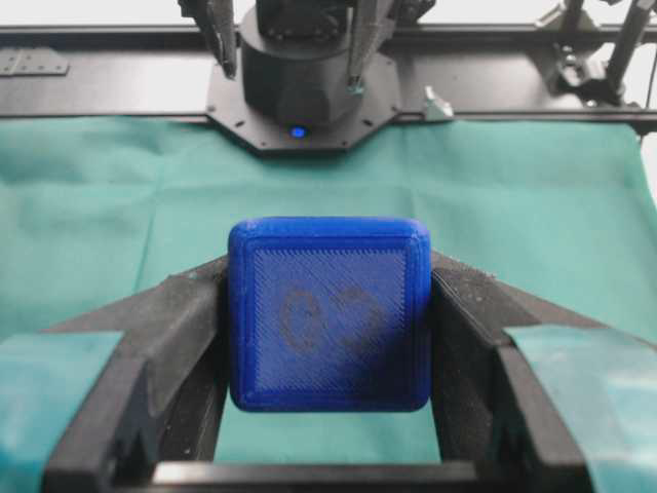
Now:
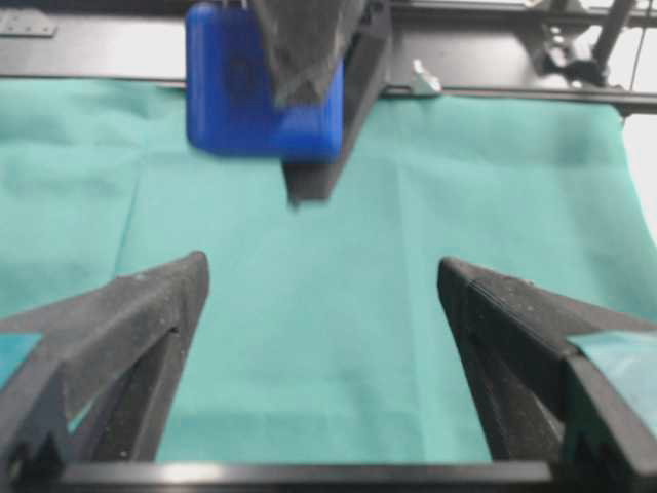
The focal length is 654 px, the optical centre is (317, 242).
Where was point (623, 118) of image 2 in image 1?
[641, 137]
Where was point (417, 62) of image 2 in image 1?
[428, 87]
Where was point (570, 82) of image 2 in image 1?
[584, 102]
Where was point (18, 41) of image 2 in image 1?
[32, 80]
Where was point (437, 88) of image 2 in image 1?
[450, 113]
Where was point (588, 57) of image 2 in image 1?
[602, 75]
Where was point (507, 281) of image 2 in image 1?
on the gripper
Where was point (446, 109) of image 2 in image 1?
[459, 134]
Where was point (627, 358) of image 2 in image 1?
on the gripper
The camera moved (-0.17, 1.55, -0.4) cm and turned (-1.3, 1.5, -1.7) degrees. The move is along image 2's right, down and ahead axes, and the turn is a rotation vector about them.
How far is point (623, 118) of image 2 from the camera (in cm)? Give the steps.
Match in image 1: (641, 137)
Lens distortion: small
Without the rotation = (641, 137) rotated by (1.3, -1.5, 1.7) degrees = (624, 132)
Disparity in y = 132 - 118 = 14 px
Pixels from centre = 132 - 242 = -110 px
Depth = (focal length * move down - pixels from centre * move ahead) / disparity = (654 * 1.55 - (-110) * (-0.4)) / 14 = (1013.7 - 44) / 14 = 969.7 / 14 = 69.3 cm
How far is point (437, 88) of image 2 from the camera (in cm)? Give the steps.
Match in image 1: (450, 113)
Lens distortion: small
Without the rotation = (450, 113) rotated by (1.3, -1.5, 1.7) degrees = (437, 102)
Disparity in y = 102 - 88 = 14 px
Pixels from centre = 102 - 242 = -140 px
Depth = (focal length * move down - pixels from centre * move ahead) / disparity = (654 * 1.55 - (-140) * (-0.4)) / 14 = (1013.7 - 56) / 14 = 957.7 / 14 = 68.4 cm
